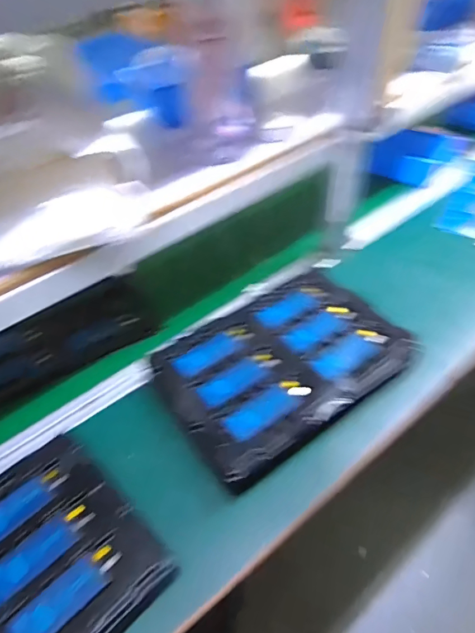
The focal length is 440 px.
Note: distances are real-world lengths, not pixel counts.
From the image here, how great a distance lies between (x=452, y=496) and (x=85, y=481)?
3.426 ft

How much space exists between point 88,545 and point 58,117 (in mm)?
573

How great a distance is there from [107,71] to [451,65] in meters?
0.594

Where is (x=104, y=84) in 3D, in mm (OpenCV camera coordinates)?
(-197, -345, 674)

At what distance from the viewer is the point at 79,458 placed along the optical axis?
545mm

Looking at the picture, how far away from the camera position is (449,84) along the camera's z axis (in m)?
0.807

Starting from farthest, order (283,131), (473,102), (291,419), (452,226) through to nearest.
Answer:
1. (473,102)
2. (452,226)
3. (283,131)
4. (291,419)

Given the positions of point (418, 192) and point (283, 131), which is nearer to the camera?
point (283, 131)

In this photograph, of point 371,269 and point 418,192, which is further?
point 418,192

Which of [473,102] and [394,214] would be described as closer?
[394,214]

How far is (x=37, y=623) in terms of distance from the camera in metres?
0.421

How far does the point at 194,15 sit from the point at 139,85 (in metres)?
0.127

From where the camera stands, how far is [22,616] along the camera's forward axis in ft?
1.398

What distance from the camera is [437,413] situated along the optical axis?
1144 mm

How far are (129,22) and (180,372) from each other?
505 millimetres

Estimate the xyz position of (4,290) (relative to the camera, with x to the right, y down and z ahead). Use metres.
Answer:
(-0.257, -0.028, 0.494)

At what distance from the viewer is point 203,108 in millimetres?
742

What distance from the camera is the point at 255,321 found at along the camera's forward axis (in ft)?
2.185

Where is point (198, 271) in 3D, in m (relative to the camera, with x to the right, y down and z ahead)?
(-0.082, -0.094, 0.937)

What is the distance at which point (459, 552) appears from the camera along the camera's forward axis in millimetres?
1205

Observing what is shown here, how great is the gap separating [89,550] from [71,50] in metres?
0.642

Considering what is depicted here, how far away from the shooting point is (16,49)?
591mm

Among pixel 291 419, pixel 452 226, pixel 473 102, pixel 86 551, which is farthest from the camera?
pixel 473 102
